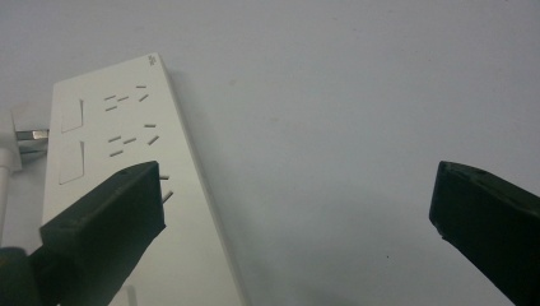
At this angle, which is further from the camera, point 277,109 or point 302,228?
point 277,109

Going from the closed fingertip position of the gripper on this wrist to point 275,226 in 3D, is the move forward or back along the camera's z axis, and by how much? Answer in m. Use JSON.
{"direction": "forward", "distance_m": 0.050}

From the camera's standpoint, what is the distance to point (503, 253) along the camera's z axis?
2.68 inches

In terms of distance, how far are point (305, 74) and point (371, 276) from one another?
6.64 inches

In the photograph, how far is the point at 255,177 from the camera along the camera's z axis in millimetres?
183

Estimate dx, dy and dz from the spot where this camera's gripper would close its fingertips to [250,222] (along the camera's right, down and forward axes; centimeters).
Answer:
(-2.0, 3.5, 5.2)

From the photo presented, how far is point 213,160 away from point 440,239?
0.146m

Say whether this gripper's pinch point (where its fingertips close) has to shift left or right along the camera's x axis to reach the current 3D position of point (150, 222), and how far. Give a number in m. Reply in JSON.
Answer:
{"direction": "left", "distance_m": 0.044}

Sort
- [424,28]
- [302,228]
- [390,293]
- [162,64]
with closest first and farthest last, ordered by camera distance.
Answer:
1. [390,293]
2. [302,228]
3. [162,64]
4. [424,28]

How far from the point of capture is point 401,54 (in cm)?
25.3

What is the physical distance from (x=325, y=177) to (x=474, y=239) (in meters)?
0.106

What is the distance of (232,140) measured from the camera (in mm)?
204

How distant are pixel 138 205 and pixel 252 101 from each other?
0.164m

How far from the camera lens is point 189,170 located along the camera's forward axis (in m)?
0.159

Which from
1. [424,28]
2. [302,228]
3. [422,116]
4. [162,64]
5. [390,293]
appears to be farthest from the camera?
[424,28]

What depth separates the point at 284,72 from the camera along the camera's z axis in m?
0.249

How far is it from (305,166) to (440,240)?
87 mm

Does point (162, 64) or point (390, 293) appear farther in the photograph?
point (162, 64)

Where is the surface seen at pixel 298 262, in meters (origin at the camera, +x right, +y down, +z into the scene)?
(0.016, 0.059, 0.149)

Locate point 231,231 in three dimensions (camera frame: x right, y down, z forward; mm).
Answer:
(-22, 46, 162)

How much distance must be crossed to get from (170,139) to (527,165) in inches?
8.96

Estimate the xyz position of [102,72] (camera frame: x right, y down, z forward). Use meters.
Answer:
(-0.136, -0.066, 0.224)

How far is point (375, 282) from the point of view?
14.0 cm

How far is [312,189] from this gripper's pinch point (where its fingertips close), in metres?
0.068

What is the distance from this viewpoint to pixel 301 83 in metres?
0.238

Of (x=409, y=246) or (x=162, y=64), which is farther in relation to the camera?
(x=162, y=64)

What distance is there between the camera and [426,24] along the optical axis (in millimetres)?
279
